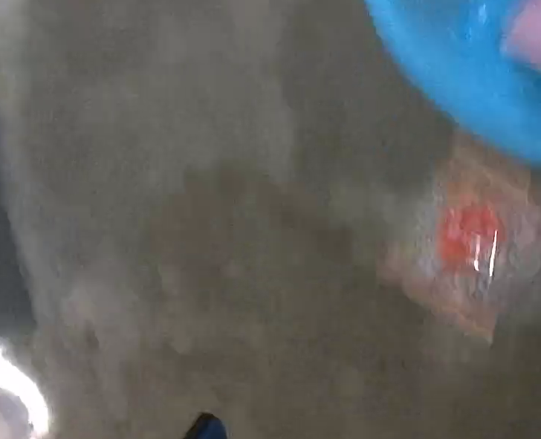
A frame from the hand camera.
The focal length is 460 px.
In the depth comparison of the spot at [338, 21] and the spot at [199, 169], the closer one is the spot at [338, 21].
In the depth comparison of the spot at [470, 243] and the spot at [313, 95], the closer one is the spot at [470, 243].
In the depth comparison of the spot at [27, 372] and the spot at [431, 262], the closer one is the spot at [431, 262].
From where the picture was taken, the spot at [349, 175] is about 399 mm away.
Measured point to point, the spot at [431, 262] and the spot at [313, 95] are 186 mm apart.
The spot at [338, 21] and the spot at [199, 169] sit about 199 mm from each other.
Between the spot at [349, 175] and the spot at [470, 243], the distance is 120 mm.
